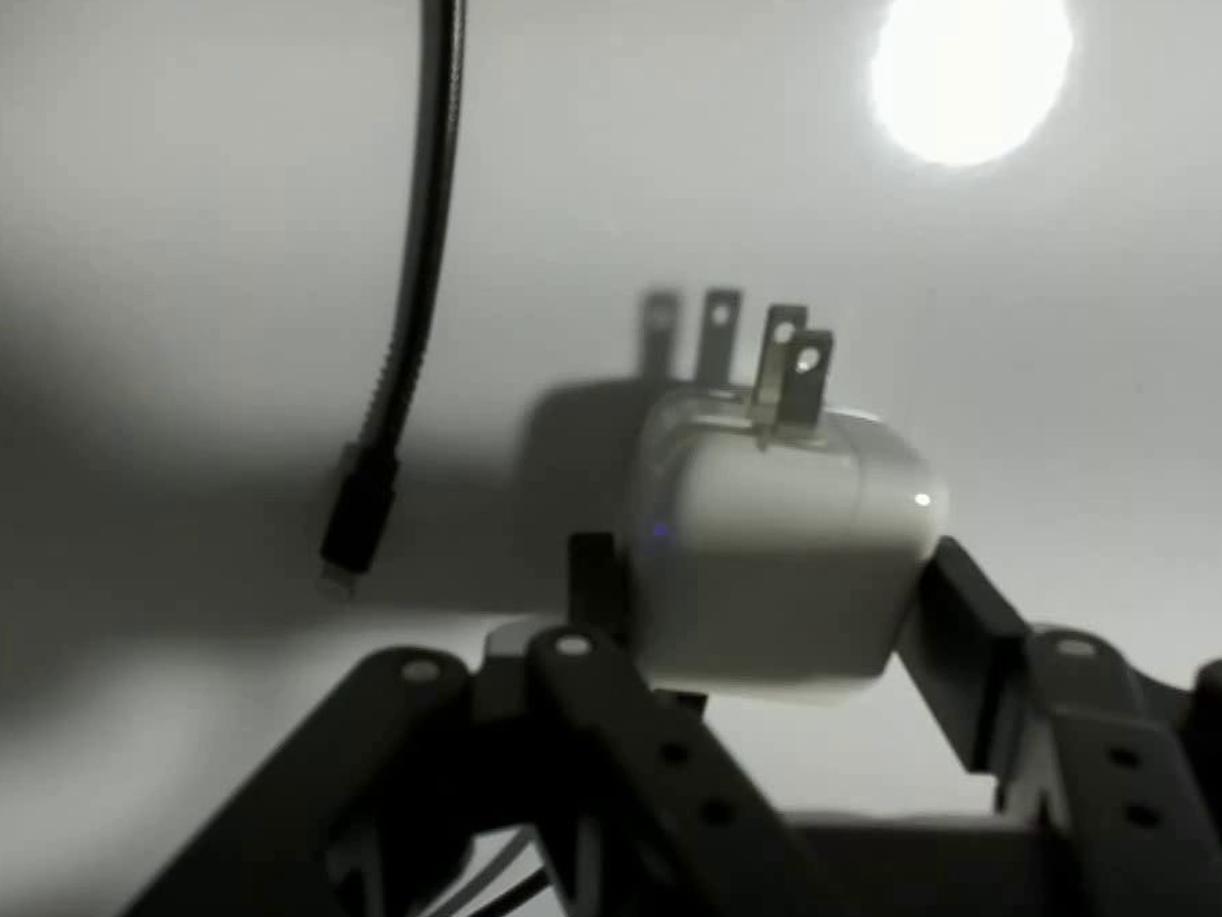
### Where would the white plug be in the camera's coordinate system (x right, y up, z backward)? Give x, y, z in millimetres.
(28, -5, -143)

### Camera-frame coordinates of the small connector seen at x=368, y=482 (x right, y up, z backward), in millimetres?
(-36, 1, -158)

